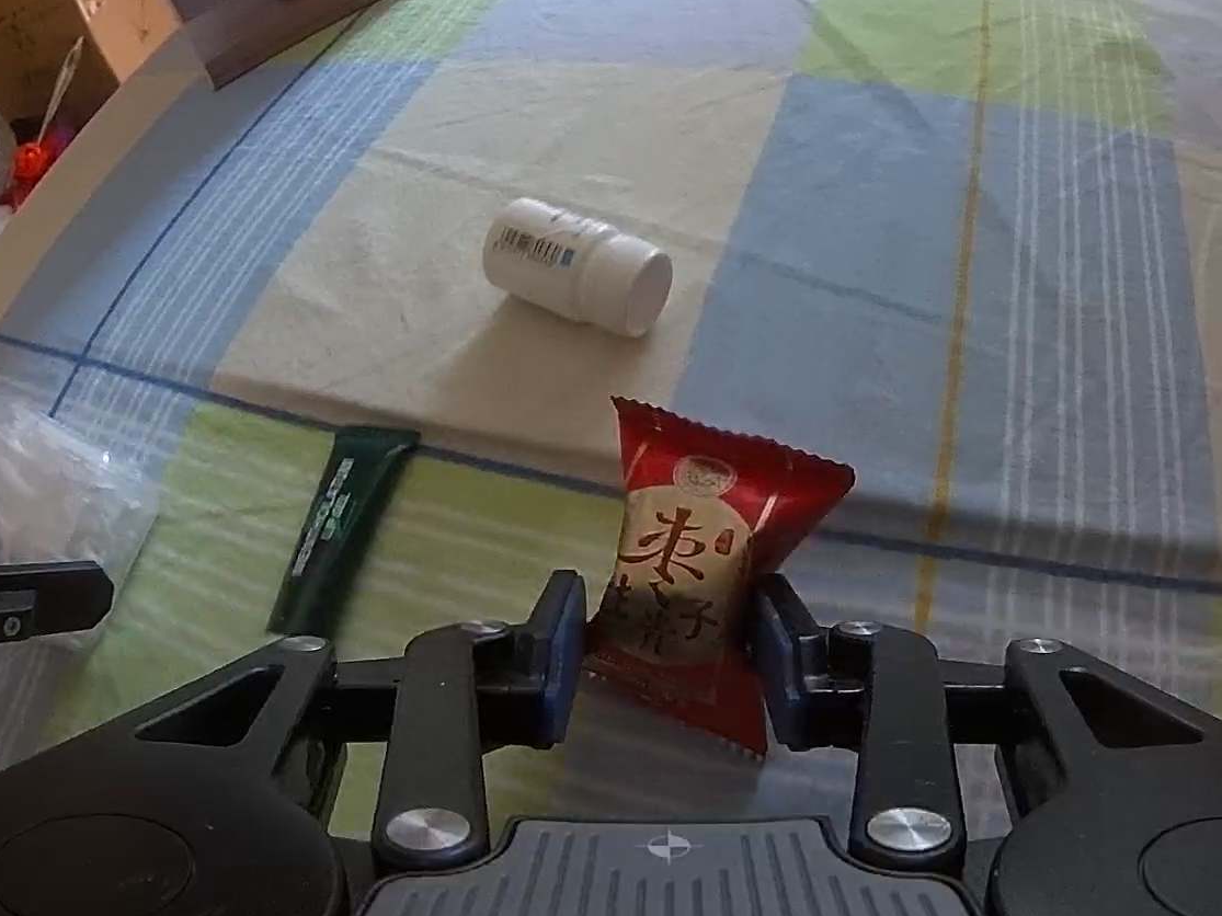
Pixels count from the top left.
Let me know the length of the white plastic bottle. 51 millimeters
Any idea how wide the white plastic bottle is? 26 millimeters
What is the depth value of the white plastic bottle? 204 millimeters
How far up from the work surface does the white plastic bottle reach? 27 millimeters
